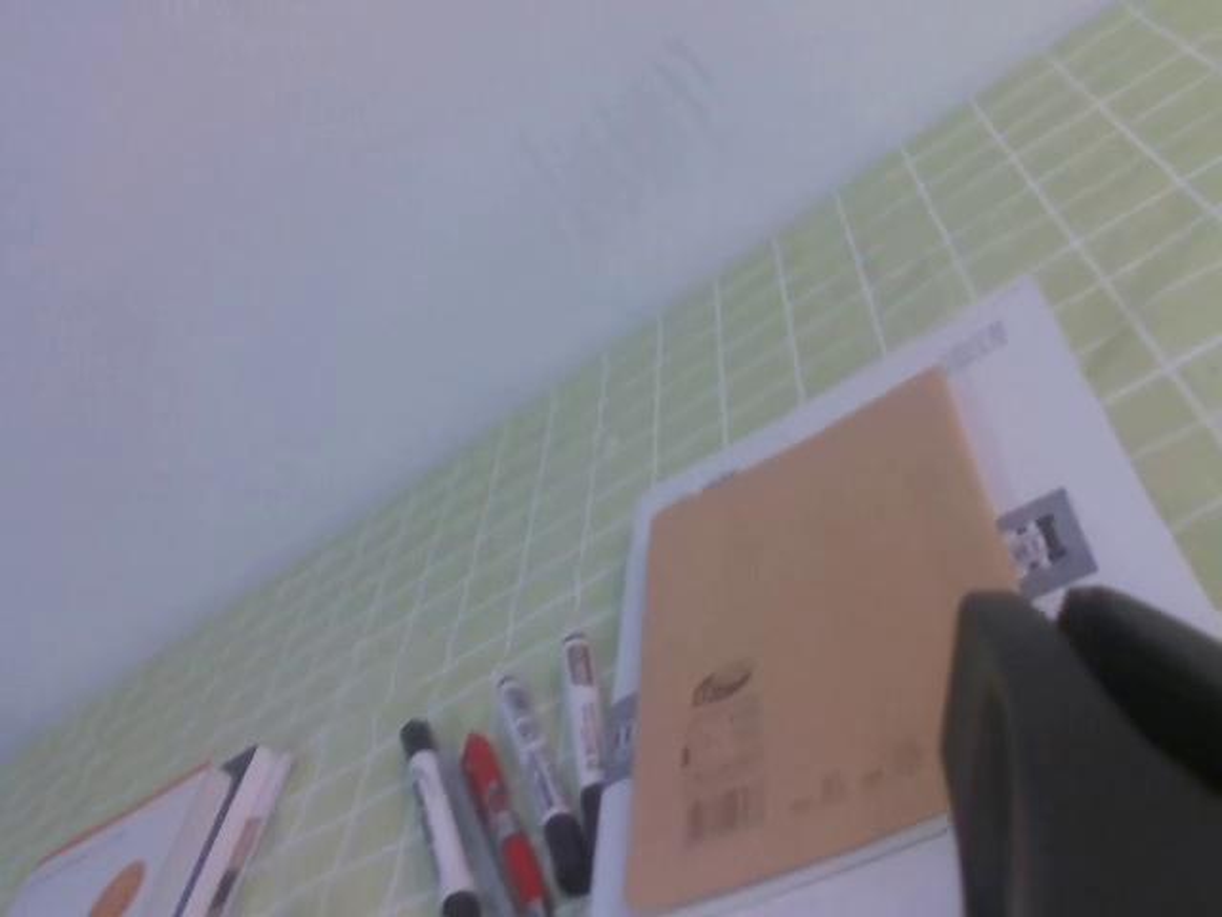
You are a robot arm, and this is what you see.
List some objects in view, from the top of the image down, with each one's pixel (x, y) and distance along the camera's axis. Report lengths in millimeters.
- white board: [1037, 432]; 408 mm
- brown cardboard box: [800, 608]; 410 mm
- white marker: [583, 702]; 496 mm
- red marker: [482, 767]; 512 mm
- book: [256, 768]; 665 mm
- book: [254, 822]; 638 mm
- book: [142, 860]; 606 mm
- white marker: [571, 862]; 430 mm
- white marker: [455, 879]; 459 mm

